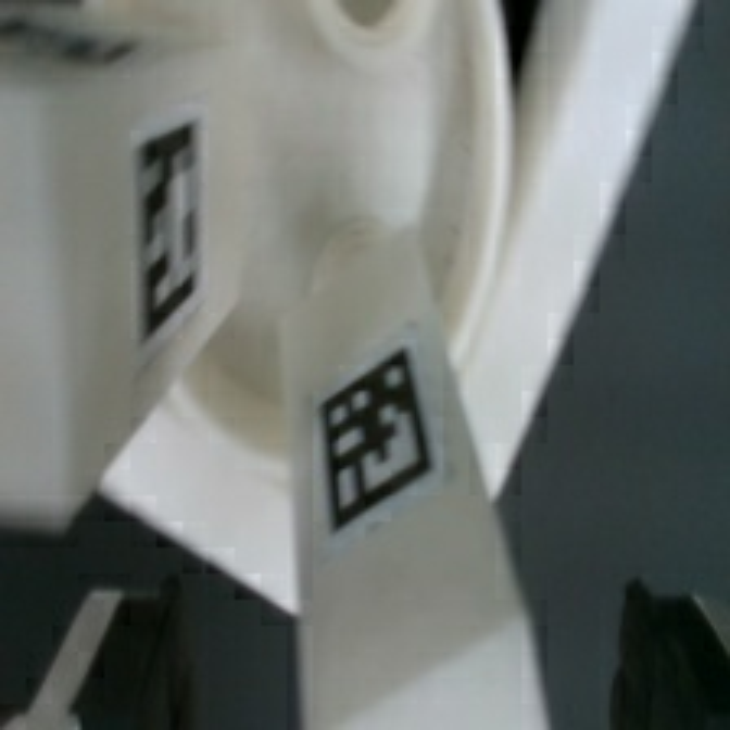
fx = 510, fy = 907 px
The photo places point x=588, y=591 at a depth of 201 millimeters.
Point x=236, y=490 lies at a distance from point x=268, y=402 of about 18 millimeters.
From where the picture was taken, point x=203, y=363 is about 144 millimeters away.
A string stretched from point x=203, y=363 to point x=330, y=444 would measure 57 millimeters.
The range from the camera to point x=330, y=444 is 103 millimeters.
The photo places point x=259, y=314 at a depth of 153 millimeters.
